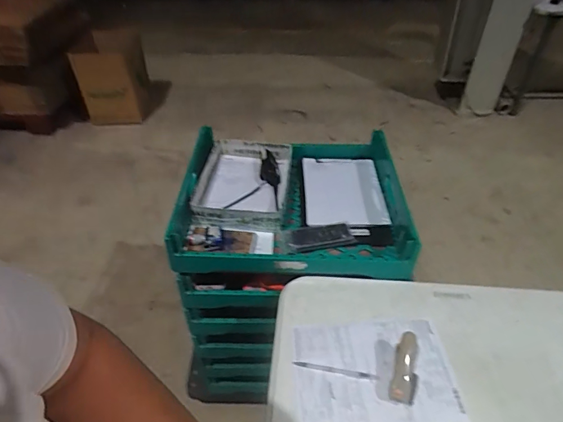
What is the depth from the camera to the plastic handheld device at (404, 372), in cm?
71.7
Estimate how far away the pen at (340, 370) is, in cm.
74.2
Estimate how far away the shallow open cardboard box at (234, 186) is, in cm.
110.2
